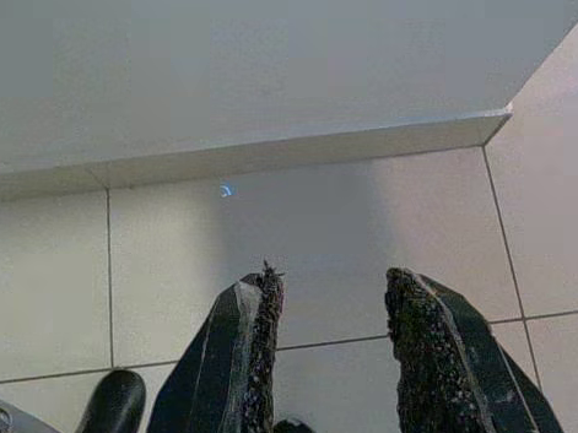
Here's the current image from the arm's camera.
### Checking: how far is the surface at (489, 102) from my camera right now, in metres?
0.667 metres

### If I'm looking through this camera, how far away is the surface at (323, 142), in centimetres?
70.1 centimetres

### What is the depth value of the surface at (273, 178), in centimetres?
75.7 centimetres

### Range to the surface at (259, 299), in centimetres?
9.3 centimetres

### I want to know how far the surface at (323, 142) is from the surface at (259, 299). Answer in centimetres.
62.2 centimetres

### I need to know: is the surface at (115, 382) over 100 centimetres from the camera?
No

